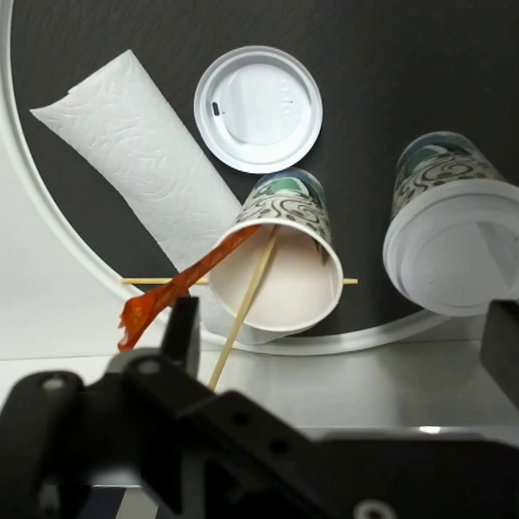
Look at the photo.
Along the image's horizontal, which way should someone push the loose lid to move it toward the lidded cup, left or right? Right
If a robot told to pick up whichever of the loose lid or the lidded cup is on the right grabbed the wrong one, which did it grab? The loose lid
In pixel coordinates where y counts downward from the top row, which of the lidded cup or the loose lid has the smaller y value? The loose lid
